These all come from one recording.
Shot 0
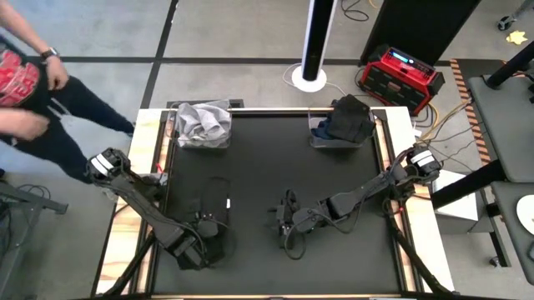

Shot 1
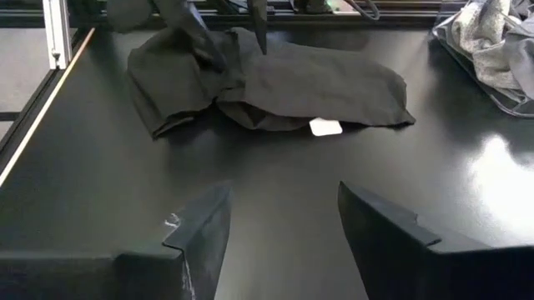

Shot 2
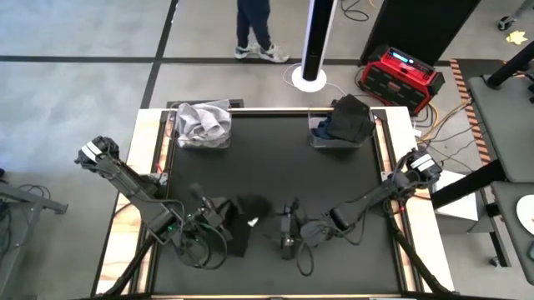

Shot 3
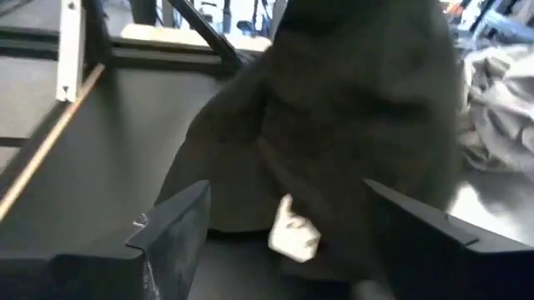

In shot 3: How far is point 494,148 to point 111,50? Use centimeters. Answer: Straight line: 61 cm.
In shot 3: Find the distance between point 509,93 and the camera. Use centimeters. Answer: Roughly 36 cm from the viewpoint.
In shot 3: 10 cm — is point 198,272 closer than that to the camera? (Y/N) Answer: N.
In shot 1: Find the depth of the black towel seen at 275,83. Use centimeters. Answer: The black towel seen at 275,83 sits about 29 cm away.
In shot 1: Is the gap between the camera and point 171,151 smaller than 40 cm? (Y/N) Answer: Y.
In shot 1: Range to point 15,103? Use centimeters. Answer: Close to 31 cm.
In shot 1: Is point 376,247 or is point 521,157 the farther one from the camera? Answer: Point 521,157 is further away.
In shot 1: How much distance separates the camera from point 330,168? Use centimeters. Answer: Around 27 cm.
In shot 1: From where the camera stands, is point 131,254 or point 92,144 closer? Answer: Point 131,254 is nearer the lens.
